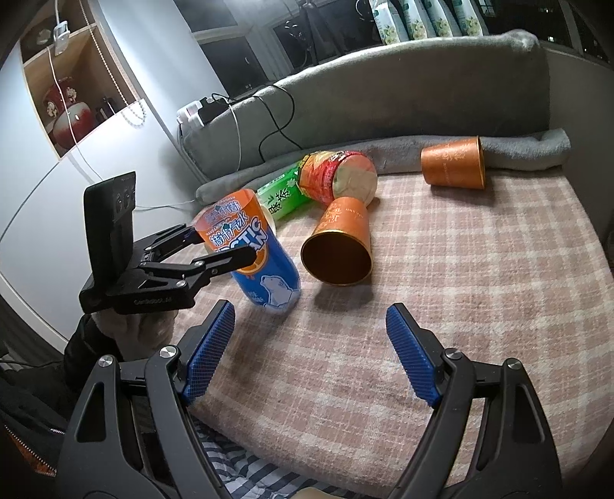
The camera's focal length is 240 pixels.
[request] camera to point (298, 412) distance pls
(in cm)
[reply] Looks like 16.4 cm.
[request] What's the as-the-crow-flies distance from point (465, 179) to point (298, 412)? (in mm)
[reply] They're about 306 mm apart.
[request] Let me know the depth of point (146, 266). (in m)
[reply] I'd say 0.156 m.
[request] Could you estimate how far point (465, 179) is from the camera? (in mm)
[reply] Looks like 232 mm.
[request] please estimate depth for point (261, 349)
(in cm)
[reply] Close to 22.8 cm.
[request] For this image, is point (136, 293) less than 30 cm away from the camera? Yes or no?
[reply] yes
